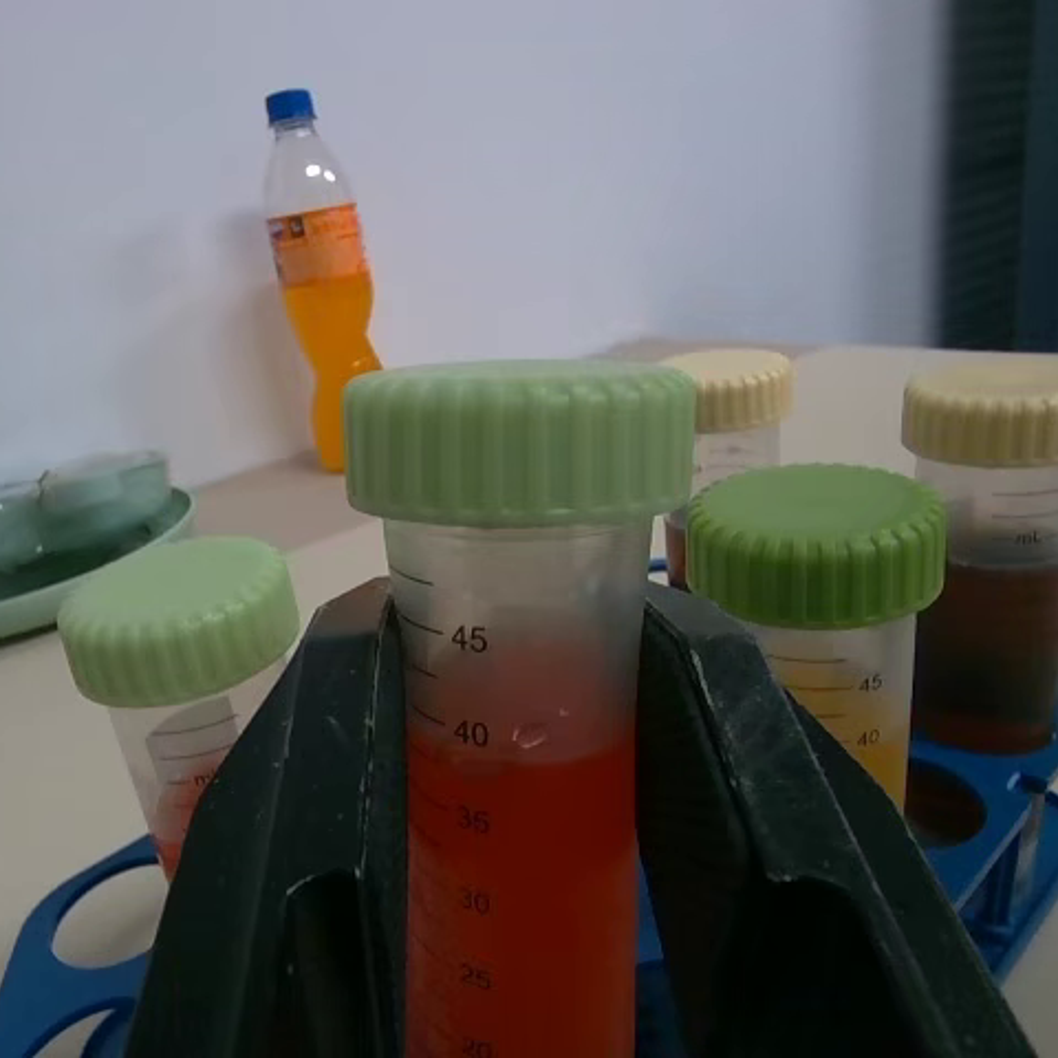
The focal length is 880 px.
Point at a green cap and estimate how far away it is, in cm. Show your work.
Position in the image: (792, 545)
Opposite edges: (688, 546), (944, 546)
Size in the image = 944 - 688 = 256 px
True size: about 3.6 cm
Distance = focal length * true size / size in the image = 880 * 3.6 / 256 = 12.4 cm
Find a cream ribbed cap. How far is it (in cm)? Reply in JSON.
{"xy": [1017, 408], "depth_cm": 16.0}
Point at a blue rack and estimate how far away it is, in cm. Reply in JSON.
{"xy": [1003, 904], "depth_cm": 18.3}
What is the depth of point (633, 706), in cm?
8.6
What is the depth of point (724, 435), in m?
0.22
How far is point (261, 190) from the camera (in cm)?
62.7
